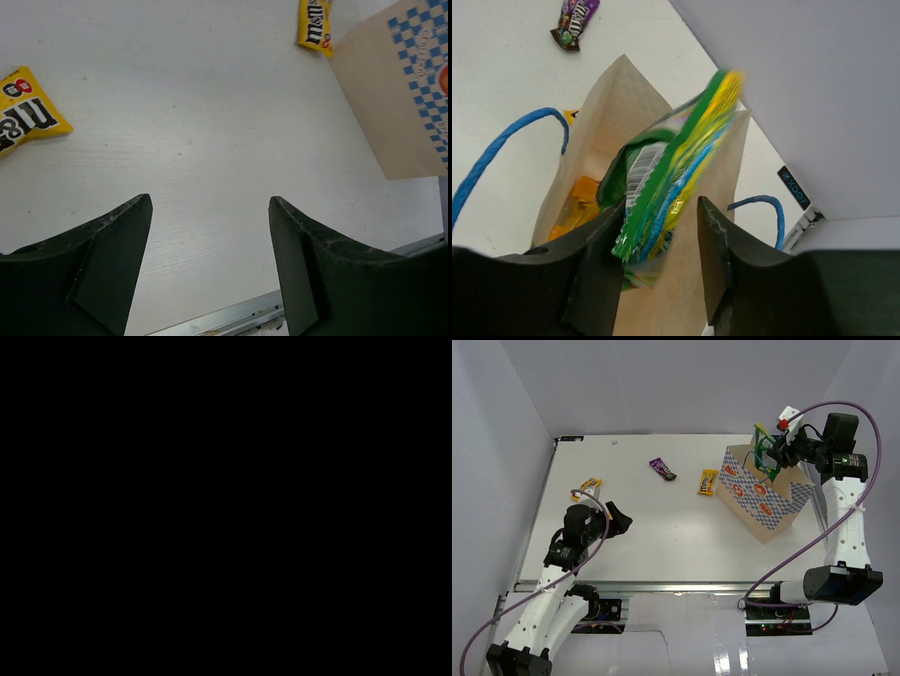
Which way, and how far, should the hand shift sideways to be centered on the yellow pack at (28, 118) in m? No need to be exact.
Answer:
Left by 0.15 m.
Along the gripper's forward direction, how far do the fingertips have left to the yellow pack at (28, 118) in m? No need to be exact.
Answer:
Approximately 0.09 m.
